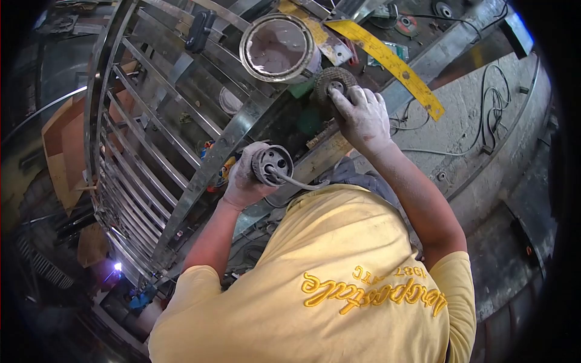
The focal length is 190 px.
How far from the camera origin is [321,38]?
0.890ft

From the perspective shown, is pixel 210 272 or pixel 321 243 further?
pixel 210 272

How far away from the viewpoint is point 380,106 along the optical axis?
27.6cm

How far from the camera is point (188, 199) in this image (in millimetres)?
567

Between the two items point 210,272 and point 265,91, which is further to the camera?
point 265,91

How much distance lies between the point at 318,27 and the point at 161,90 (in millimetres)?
527

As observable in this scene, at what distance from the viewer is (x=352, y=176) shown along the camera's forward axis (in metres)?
0.463

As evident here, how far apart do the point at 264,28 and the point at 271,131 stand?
299 millimetres

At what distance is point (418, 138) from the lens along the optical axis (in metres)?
0.929

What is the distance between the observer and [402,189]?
0.267 meters

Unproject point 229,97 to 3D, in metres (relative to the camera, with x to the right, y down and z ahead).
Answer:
(-0.145, -0.220, 0.489)

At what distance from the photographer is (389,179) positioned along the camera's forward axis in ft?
0.929

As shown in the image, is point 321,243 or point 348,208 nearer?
point 321,243

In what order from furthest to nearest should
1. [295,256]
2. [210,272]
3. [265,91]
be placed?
[265,91] > [210,272] > [295,256]

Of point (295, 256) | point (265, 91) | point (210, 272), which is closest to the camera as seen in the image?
point (295, 256)

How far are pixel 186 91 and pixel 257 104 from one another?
1167 millimetres

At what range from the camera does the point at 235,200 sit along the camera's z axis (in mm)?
350

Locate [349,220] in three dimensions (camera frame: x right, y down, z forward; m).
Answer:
(0.105, 0.070, 0.261)

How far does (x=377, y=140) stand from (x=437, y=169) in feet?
3.891

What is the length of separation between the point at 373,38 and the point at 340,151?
248 millimetres

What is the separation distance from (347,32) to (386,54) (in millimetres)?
85

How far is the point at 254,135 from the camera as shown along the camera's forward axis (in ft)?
1.730

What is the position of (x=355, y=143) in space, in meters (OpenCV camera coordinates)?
(0.130, -0.052, 0.299)
